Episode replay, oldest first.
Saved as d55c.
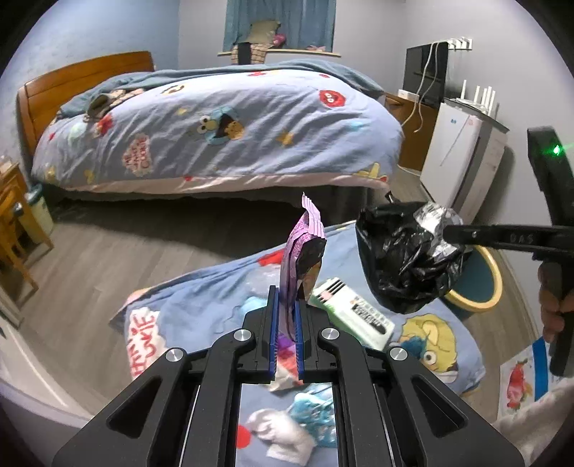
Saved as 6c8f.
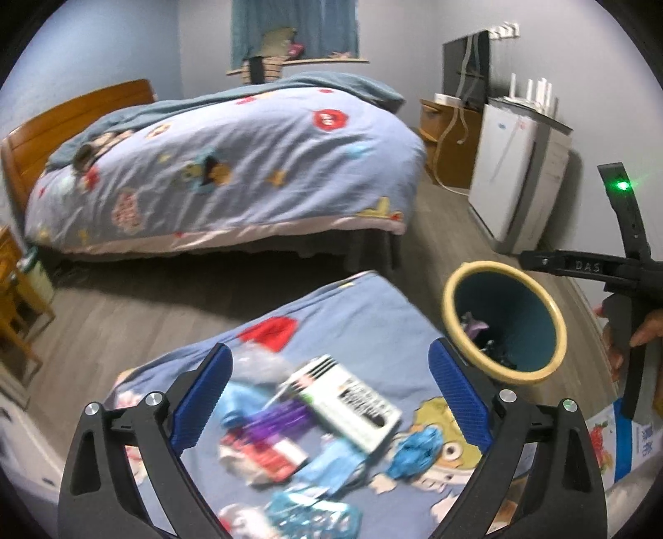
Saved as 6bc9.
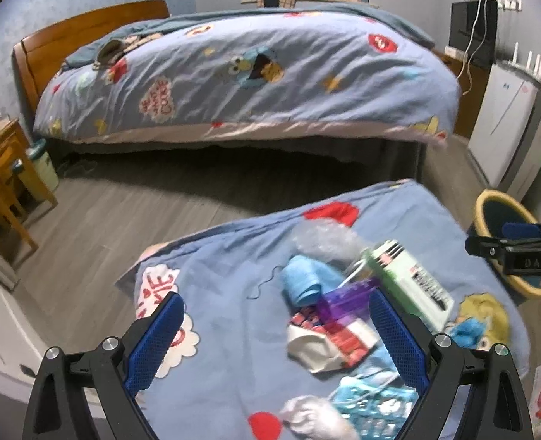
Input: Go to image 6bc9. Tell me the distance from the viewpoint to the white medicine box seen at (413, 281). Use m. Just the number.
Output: 0.235
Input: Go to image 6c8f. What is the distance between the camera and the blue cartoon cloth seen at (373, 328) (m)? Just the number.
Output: 0.376
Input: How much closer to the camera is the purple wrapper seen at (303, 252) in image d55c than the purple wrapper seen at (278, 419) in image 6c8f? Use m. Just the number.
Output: 0.150
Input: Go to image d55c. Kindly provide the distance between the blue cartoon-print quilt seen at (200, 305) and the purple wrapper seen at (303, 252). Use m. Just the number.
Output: 0.270
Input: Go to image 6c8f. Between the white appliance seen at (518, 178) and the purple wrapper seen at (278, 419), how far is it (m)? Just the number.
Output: 0.976
